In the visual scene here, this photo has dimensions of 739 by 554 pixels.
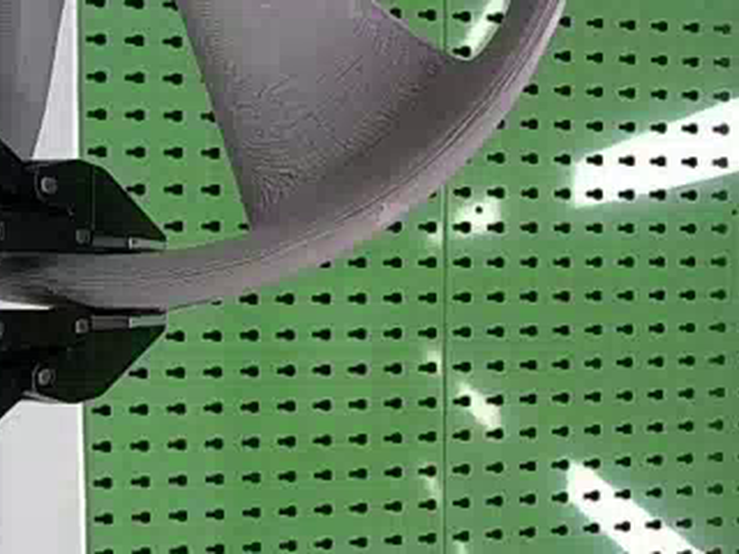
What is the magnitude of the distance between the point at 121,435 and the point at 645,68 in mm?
912

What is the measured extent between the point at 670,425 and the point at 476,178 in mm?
474

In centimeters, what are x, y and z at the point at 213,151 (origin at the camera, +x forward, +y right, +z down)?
(68.2, -21.4, -17.3)

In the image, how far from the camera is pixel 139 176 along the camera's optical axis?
665 millimetres

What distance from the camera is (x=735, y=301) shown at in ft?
2.47

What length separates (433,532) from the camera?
2.344 ft

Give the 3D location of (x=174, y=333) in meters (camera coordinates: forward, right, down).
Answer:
(0.677, -0.267, 0.077)

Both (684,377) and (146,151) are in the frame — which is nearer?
(146,151)

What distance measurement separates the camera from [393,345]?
0.70m

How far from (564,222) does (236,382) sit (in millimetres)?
519

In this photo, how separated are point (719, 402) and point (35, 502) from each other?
37.11 inches

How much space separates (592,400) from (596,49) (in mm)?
516

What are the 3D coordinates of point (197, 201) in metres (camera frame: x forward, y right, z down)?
(0.674, -0.233, -0.102)

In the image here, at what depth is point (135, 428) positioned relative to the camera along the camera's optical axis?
670mm

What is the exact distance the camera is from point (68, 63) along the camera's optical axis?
24.90 inches

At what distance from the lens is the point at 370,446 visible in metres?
0.70

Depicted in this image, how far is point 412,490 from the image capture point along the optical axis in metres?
0.71

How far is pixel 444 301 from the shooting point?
0.71m

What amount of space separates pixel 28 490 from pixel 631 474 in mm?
805
